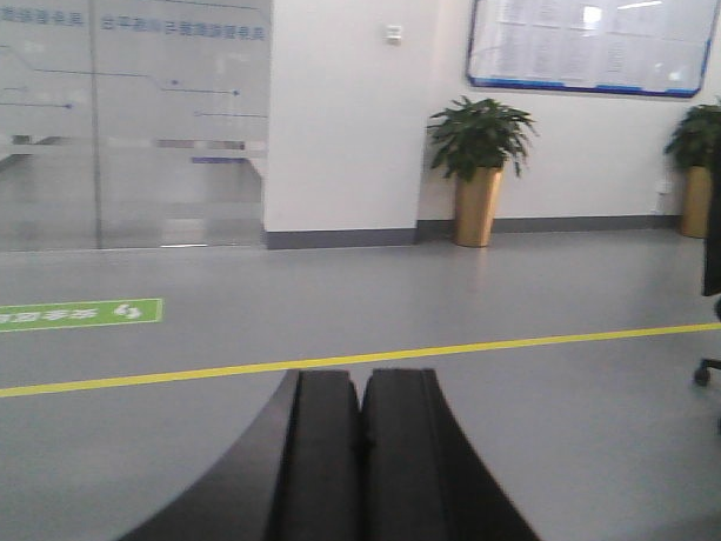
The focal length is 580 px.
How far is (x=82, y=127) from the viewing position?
2.928 m

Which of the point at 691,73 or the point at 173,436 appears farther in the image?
the point at 691,73

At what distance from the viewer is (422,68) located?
3336 millimetres

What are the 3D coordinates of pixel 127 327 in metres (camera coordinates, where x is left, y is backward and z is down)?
(0.909, -2.273, 0.223)

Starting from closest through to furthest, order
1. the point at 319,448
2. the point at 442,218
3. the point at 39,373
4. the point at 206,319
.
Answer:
the point at 319,448
the point at 39,373
the point at 206,319
the point at 442,218

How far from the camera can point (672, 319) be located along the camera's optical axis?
8.921ft

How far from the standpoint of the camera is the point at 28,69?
2.780 m

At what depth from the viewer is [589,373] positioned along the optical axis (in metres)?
2.156

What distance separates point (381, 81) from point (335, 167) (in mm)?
557

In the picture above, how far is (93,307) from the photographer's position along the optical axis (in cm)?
244.0

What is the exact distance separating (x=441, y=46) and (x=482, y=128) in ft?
2.077

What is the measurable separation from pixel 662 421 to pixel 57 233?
113.76 inches

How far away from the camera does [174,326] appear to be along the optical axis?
231.3 cm

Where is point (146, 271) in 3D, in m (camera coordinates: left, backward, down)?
(1.069, -2.892, 0.003)

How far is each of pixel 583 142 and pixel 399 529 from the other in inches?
171.76

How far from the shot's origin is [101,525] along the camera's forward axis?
131.6 centimetres

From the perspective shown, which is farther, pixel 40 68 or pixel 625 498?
pixel 40 68

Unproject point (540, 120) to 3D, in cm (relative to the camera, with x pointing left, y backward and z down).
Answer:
(-122.0, -390.4, -101.7)

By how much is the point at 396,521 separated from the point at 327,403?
30mm

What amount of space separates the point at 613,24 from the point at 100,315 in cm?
361.7

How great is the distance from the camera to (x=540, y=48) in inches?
147.39

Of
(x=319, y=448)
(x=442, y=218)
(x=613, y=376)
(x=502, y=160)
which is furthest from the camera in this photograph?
(x=442, y=218)
